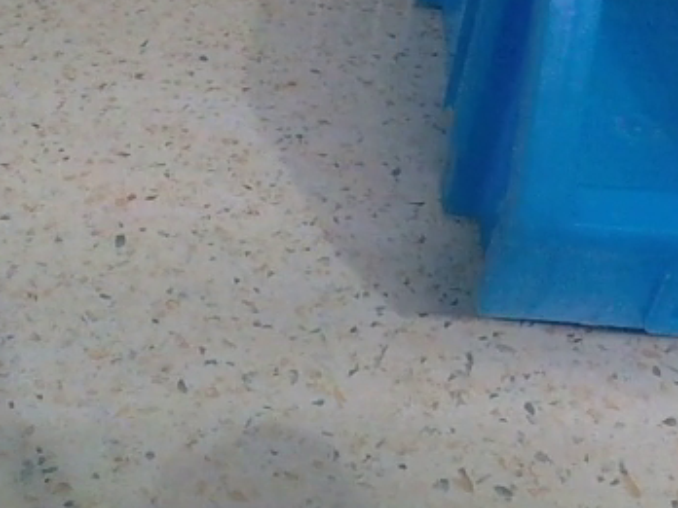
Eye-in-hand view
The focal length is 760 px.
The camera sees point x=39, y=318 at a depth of 20.3 centimeters.
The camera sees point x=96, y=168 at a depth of 24.9 centimeters.
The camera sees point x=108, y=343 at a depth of 20.0 centimeters.
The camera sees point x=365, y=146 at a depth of 27.0 centimeters.
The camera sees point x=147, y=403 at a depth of 18.8 centimeters.
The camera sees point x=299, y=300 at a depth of 21.7 centimeters.
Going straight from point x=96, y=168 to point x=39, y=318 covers 6.6 centimeters.
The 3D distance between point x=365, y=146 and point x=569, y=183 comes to 11.4 centimeters.
